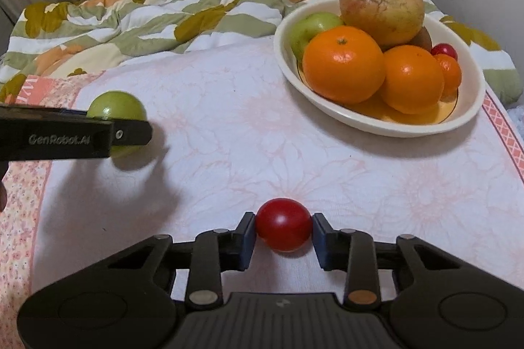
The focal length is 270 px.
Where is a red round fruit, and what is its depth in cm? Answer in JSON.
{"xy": [283, 220], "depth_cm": 13.3}
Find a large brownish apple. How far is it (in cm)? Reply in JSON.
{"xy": [380, 0], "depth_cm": 16.7}
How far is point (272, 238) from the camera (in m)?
0.134
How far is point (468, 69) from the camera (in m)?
0.209
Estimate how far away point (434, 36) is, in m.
0.246
